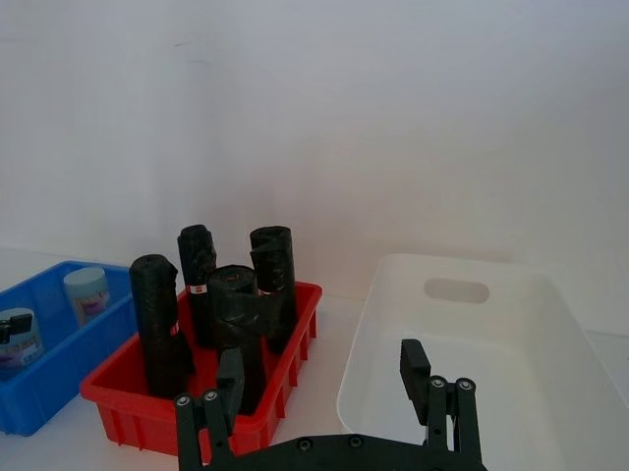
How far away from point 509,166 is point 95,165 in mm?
642

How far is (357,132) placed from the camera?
51.7 cm

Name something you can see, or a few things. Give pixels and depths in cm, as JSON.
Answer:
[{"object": "white box", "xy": [550, 295], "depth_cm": 41.1}]

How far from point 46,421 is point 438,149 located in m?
0.537

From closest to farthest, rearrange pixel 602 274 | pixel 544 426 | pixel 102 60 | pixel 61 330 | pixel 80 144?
pixel 544 426 < pixel 602 274 < pixel 61 330 < pixel 102 60 < pixel 80 144

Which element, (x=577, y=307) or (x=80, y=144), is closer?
(x=577, y=307)

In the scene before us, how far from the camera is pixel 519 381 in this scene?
42.2 cm

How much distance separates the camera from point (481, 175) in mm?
492

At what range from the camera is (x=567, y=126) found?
1.458 ft

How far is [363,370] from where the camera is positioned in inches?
15.19

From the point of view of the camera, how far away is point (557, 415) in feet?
1.171

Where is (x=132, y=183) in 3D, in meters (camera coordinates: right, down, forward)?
(-0.306, -0.088, 0.651)

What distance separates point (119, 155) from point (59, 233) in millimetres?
237

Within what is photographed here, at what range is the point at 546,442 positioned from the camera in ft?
1.155

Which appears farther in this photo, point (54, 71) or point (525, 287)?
point (54, 71)

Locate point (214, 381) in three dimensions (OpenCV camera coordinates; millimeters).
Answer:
(-115, 170, 449)

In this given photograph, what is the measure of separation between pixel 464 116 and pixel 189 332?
17.26 inches

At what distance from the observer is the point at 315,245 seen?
23.56 inches
